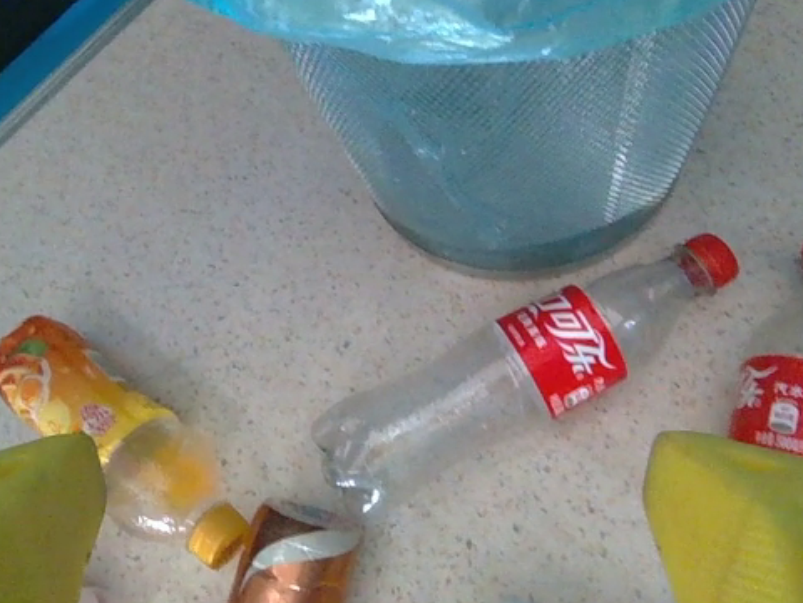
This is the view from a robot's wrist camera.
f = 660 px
Placing a thin print of this photo face up on a lightbox and looking down, which side would the red-labelled cola bottle @ [544, 367] appear on: right or left? Answer in JSON.
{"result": "right"}

Horizontally in the camera view, the space between the orange-labelled bottle @ [92, 409] and the brown bottle @ [301, 560] lies on which side of the brown bottle @ [301, 560], left or right? Answer in JSON.
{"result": "left"}

Spin the picture half a turn in its own plane. Which side of the red-labelled cola bottle @ [544, 367] is the brown bottle @ [301, 560] on then, left or right? Answer in JSON.
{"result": "right"}

Which side of centre, left or right, is the only one the orange-labelled bottle @ [92, 409] is present in? Answer in JSON.
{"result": "left"}

